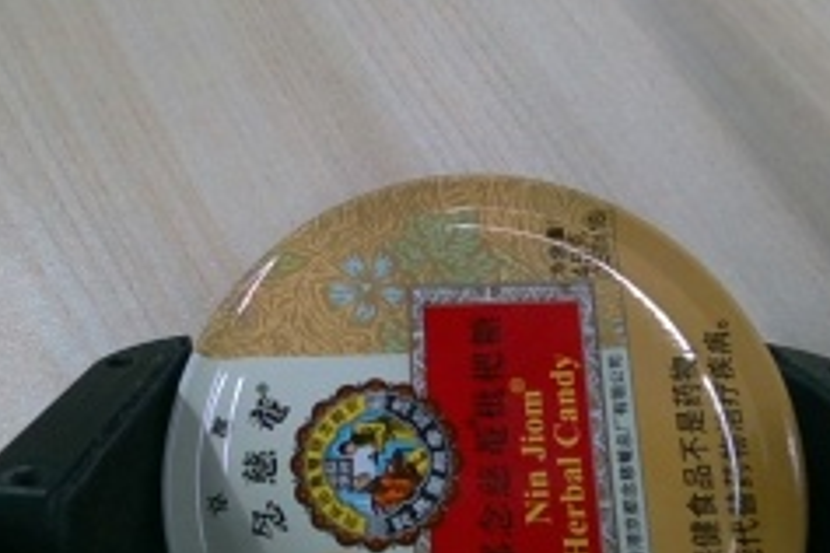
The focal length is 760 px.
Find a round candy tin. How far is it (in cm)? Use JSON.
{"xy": [488, 491], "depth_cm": 7.4}
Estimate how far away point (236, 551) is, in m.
0.070
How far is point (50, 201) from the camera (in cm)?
12.0
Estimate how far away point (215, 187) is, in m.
0.120
